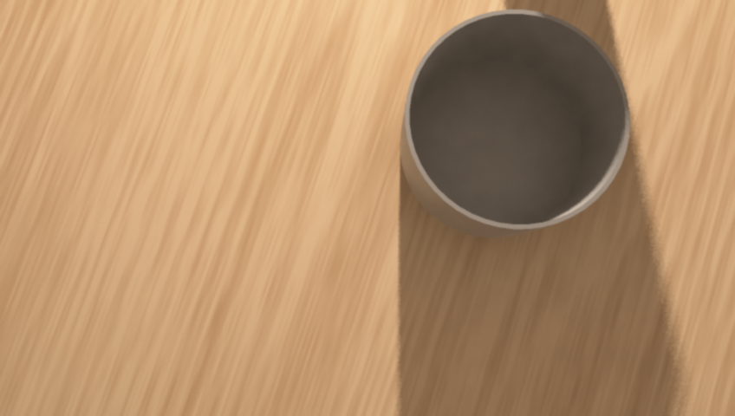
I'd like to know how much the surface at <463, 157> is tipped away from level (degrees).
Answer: 0
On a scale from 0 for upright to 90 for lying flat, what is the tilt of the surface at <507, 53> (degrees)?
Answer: 2
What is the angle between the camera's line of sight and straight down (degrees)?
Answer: 7
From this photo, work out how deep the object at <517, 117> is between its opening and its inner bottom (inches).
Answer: 2.5
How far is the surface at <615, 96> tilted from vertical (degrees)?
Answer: 0
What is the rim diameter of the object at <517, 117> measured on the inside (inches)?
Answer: 4.1
